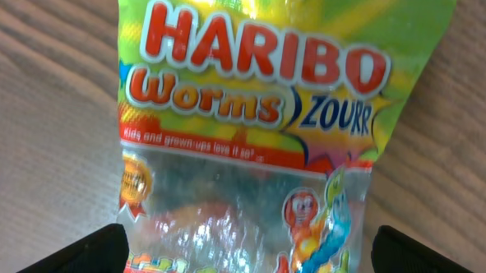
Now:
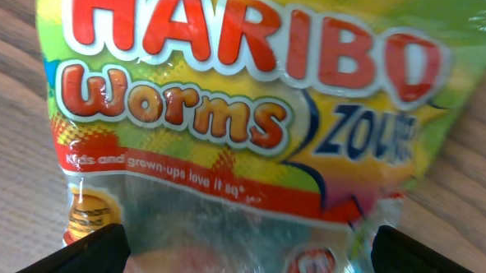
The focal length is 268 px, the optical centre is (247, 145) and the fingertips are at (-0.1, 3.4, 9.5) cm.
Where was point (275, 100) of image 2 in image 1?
[273, 93]
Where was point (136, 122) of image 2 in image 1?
[176, 110]
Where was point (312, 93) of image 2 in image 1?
[297, 88]
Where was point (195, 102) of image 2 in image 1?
[220, 96]
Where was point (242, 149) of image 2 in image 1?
[252, 125]
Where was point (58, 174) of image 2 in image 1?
[116, 149]
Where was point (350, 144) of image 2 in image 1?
[322, 120]
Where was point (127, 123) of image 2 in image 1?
[170, 111]
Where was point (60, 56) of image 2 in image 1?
[132, 61]
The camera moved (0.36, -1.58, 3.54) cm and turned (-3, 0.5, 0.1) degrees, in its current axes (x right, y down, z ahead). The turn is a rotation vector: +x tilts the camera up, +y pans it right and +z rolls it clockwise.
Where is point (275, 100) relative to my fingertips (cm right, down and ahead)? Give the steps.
Same point in image 1: (273, 93)
Lens distortion: small
Corrected for the turn = (273, 93) rotated by (3, -0.5, -0.1) degrees = (271, 78)
Parallax in y = 78 - 100 = -22 px
Pixels from centre = 78 - 145 = -67 px
Depth = (focal length * move down - pixels from centre * move ahead) / parallax = (268 * (-1.58) - (-67) * 3.54) / (-22) = (-423.44 - (-237.18)) / (-22) = -186.26 / (-22) = 8.5 cm
Right of the camera = (x - centre x) * depth / focal length = (275 - 247) * 8.5 / 268 = 0.9 cm
Down from the camera = (y - centre y) * depth / focal length = (100 - 145) * 8.5 / 268 = -1.4 cm
Offset = (right, down, depth) - fingertips = (0.9, -1.4, 8.5) - (-0.1, 3.4, 9.5) = (1.0, -4.8, -1.0) cm
Would closing now pinch that exact spot? no
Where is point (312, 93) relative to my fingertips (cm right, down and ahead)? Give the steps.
Same point in image 1: (297, 88)
Lens distortion: small
Corrected for the turn = (297, 88) rotated by (3, -0.5, -0.1) degrees = (295, 73)
Parallax in y = 73 - 93 = -20 px
Pixels from centre = 73 - 145 = -72 px
Depth = (focal length * move down - pixels from centre * move ahead) / parallax = (268 * (-1.58) - (-72) * 3.54) / (-20) = (-423.44 - (-254.88)) / (-20) = -168.56 / (-20) = 8.4 cm
Right of the camera = (x - centre x) * depth / focal length = (312 - 247) * 8.4 / 268 = 2.0 cm
Down from the camera = (y - centre y) * depth / focal length = (93 - 145) * 8.4 / 268 = -1.6 cm
Offset = (right, down, depth) - fingertips = (2.0, -1.6, 8.4) - (-0.1, 3.4, 9.5) = (2.1, -5.0, -1.1) cm
Would closing now pinch that exact spot? no
